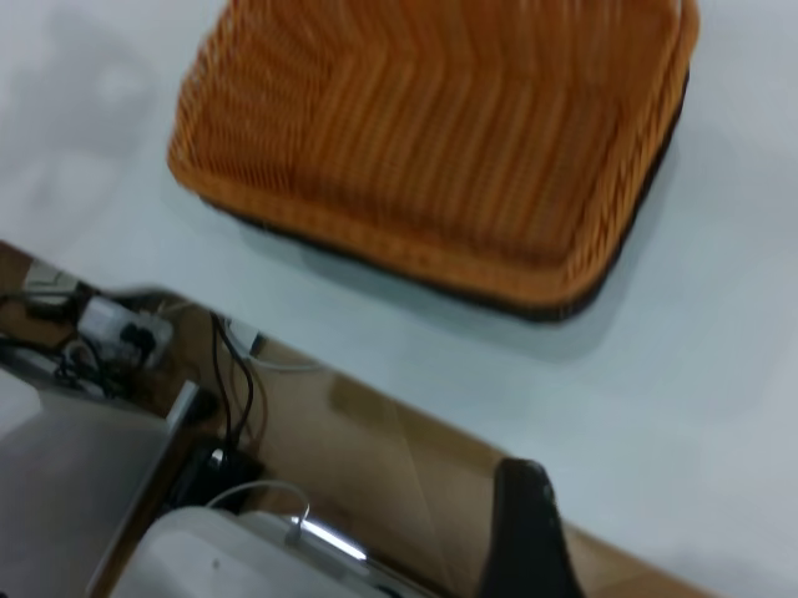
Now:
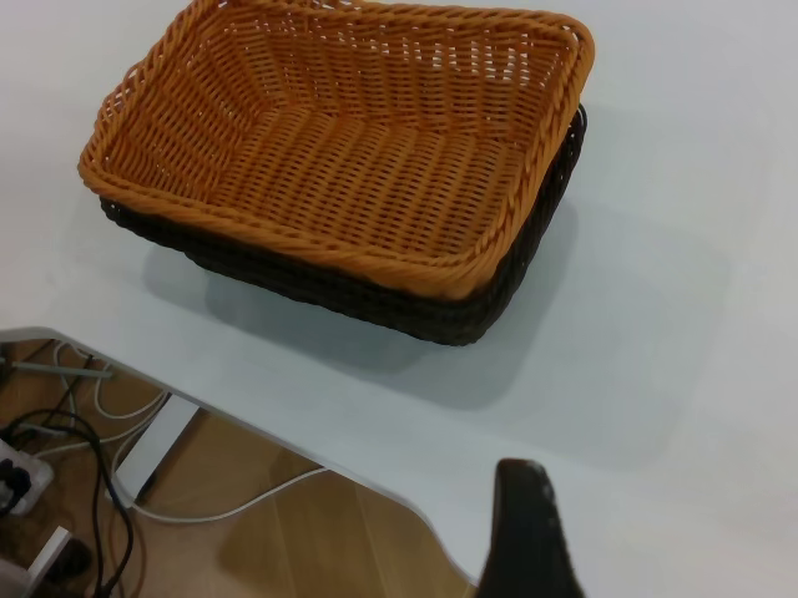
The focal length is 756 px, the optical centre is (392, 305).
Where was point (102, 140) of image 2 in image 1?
[186, 130]
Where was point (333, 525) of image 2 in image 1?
hidden
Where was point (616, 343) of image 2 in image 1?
[713, 296]
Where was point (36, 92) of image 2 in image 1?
[106, 24]
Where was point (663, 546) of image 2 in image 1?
[750, 502]
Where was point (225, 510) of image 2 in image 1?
hidden
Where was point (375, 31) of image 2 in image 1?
out of view
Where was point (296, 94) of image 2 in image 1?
[370, 35]
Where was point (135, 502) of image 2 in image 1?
[250, 353]
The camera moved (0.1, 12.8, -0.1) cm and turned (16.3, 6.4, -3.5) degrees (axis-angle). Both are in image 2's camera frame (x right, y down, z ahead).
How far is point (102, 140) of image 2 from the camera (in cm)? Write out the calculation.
In image 1: (186, 130)
Lens distortion: small
Corrected for the turn = (186, 130) rotated by (-16.3, -6.4, 3.5) degrees = (103, 331)
Shift in y = 331 - 140 = 191 px
Pixels from centre = 331 - 305 = 26 px
Depth = (focal length · move down - pixels from centre · move ahead) / shift = (756 · 12.8 - 26 · (-0.1)) / 191 = (9676.8 - (-2.6)) / 191 = 9679.4 / 191 = 50.7 cm
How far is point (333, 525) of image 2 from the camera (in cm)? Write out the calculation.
In image 1: hidden, so can't triangulate
Estimated depth ≈ 129.6 cm
